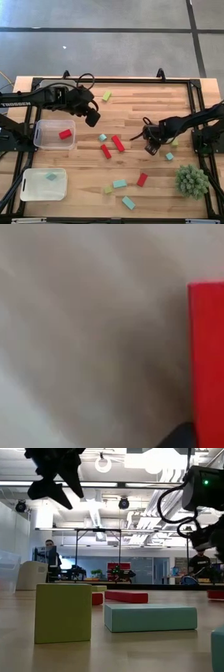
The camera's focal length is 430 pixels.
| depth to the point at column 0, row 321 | 12.0 cm |
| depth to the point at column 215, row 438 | 8.8 cm |
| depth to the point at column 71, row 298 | 11.4 cm |
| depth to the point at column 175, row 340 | 10.7 cm |
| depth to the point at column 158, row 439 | 11.3 cm |
